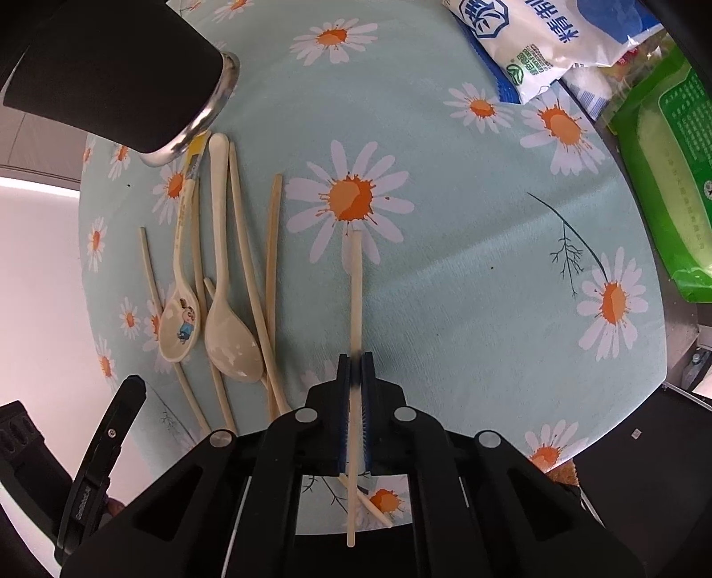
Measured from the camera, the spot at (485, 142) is 113 mm away.
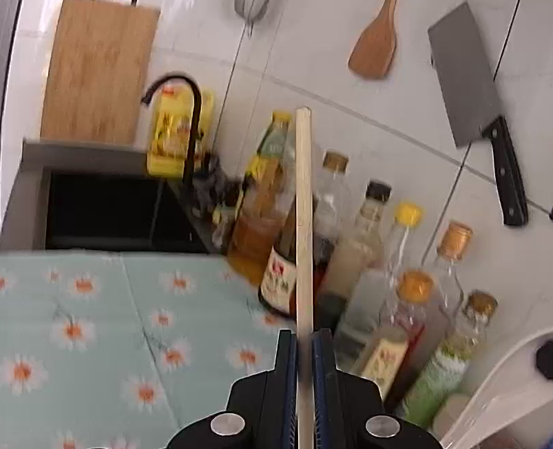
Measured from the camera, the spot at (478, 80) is 446 mm away.
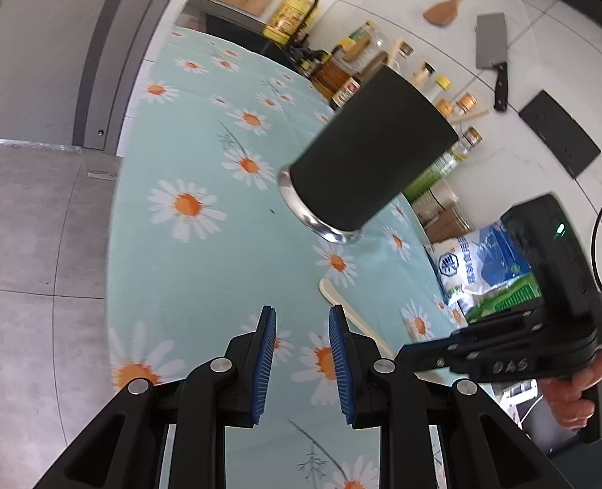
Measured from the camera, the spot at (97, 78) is 780 mm away.
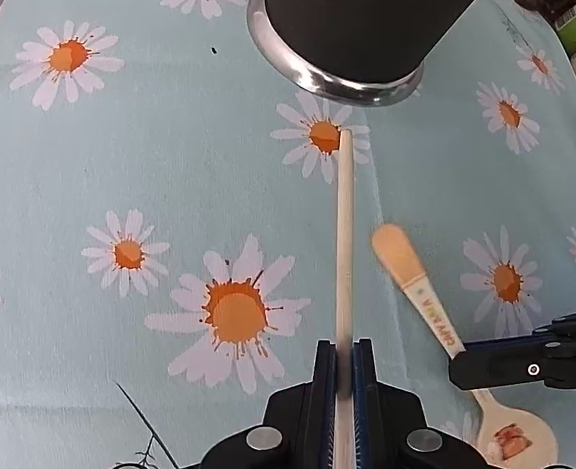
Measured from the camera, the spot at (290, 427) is 86 mm away.
